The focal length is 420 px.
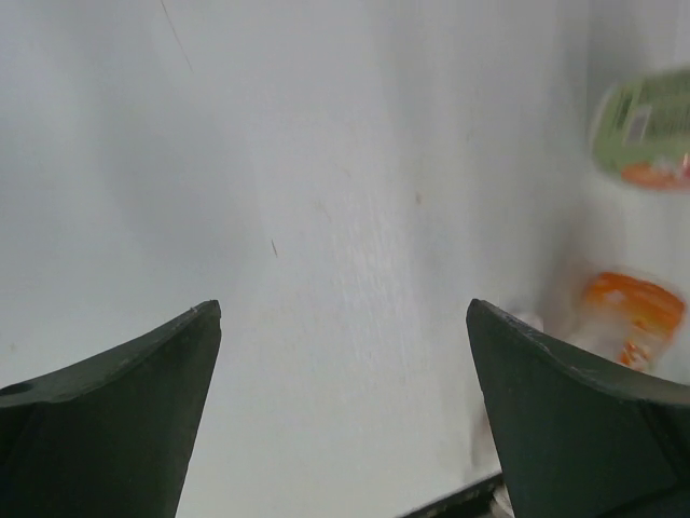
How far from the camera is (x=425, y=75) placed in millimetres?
278

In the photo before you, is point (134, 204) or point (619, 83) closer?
point (134, 204)

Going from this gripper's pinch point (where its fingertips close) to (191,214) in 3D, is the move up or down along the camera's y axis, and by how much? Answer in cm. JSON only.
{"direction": "up", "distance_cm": 4.6}

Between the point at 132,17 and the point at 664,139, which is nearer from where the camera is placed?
the point at 132,17

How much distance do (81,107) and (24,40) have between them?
3.7cm

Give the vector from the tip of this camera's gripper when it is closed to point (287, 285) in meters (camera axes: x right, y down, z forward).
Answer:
(-0.038, -0.003, 0.123)

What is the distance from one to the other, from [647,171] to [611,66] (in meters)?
0.092

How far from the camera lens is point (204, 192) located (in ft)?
0.807

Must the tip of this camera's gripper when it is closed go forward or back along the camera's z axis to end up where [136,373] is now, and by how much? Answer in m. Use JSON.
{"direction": "back", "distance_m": 0.059}

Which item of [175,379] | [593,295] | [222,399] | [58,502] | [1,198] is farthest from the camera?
[593,295]

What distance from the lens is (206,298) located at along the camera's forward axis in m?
0.257

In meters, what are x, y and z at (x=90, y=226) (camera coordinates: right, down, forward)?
(-0.142, -0.020, 0.230)

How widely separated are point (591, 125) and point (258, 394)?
32.2 centimetres

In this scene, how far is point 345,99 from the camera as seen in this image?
0.263 metres

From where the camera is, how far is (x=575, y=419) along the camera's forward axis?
0.262ft

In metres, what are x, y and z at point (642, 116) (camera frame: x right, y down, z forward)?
(0.207, -0.103, 0.295)

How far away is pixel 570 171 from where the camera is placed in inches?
13.01

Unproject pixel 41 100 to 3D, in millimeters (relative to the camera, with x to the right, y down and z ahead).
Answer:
(-157, -82, 213)

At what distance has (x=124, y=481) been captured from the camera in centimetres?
8.6

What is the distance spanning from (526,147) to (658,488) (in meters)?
0.291

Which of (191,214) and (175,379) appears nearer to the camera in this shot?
(175,379)

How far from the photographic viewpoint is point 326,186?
0.883 feet

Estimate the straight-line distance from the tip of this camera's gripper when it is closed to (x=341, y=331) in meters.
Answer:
0.145

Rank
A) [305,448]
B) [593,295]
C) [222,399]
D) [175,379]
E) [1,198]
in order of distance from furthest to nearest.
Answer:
[593,295] → [305,448] → [222,399] → [1,198] → [175,379]

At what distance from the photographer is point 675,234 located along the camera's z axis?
1.255 feet

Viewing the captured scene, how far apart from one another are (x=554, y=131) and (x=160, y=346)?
320 millimetres

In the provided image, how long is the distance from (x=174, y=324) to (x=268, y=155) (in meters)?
0.157
